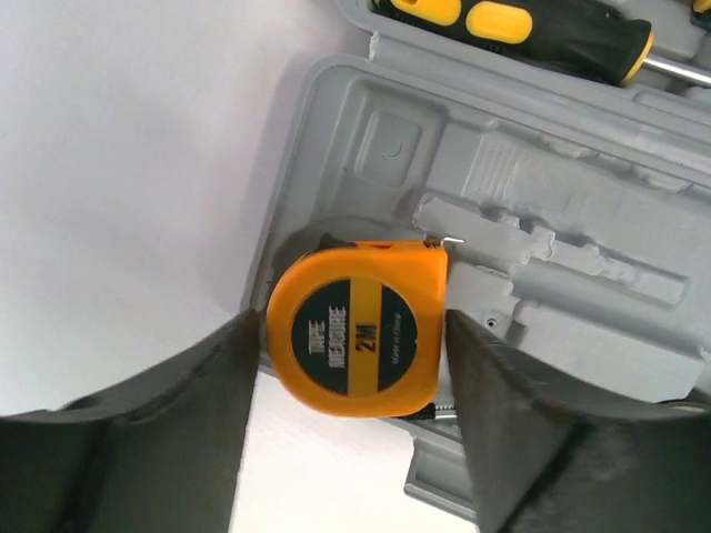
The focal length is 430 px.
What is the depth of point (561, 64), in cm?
13.3
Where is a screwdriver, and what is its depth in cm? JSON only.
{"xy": [579, 38], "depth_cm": 12.8}
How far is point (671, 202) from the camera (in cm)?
15.0
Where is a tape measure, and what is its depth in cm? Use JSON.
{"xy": [357, 310], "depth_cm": 13.0}
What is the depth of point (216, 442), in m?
0.10
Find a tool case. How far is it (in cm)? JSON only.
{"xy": [571, 182], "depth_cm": 15.4}
